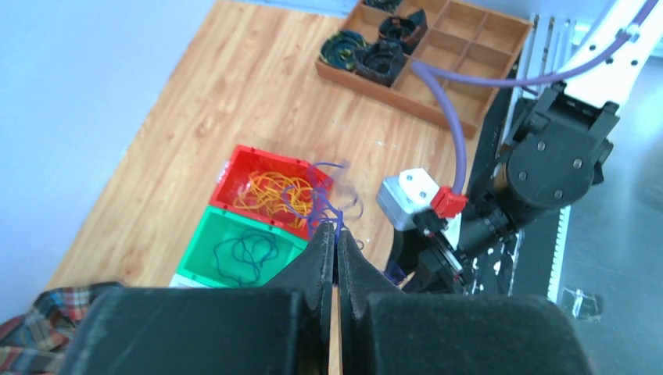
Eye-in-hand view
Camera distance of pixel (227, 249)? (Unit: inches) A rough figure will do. Estimated at 24 in.
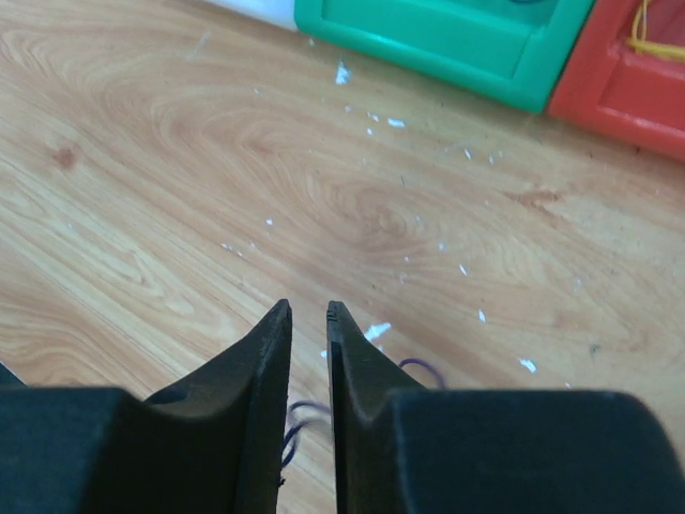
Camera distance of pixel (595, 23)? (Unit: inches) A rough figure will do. Estimated at 6 in.
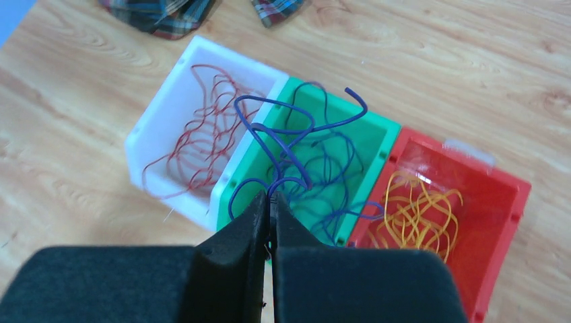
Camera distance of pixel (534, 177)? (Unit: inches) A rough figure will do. Estimated at 13 in.
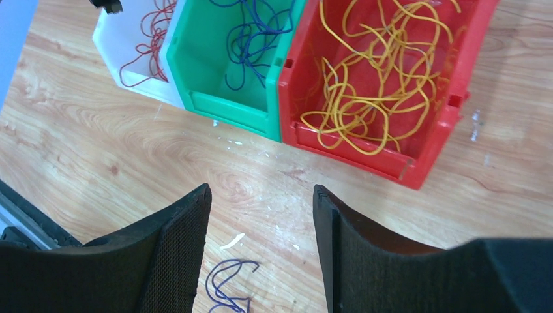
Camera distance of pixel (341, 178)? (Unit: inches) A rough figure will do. Estimated at 10 in.
